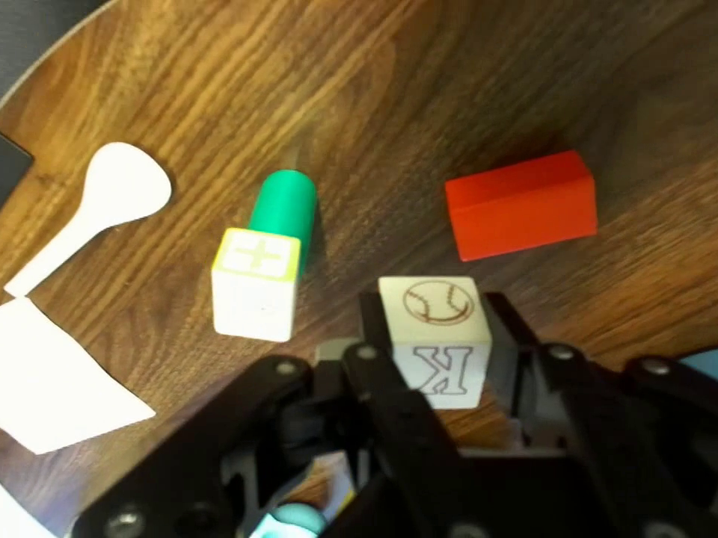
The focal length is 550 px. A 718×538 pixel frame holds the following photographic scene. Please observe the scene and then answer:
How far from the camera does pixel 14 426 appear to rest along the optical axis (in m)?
0.399

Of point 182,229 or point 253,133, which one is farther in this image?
point 182,229

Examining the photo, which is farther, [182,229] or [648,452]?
[182,229]

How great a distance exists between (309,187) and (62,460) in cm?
33.2

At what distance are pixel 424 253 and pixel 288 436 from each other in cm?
18.8

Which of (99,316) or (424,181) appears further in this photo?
(99,316)

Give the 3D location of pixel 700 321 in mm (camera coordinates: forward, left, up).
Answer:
(314, -188, -29)

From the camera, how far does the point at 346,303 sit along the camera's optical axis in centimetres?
31.5

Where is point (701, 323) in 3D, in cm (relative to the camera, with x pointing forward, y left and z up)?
(31.5, -19.0, -3.1)

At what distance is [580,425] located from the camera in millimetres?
96

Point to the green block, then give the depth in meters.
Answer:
(286, 202), 0.243 meters

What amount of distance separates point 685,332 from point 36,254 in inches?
14.52

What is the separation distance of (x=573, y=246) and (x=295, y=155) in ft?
0.485

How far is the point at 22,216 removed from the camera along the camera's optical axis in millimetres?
285

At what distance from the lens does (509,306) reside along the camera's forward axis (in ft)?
0.515

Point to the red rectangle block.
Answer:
(520, 207)

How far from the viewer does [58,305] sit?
0.324 metres

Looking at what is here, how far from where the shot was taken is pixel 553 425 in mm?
108

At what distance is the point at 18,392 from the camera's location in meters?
0.374
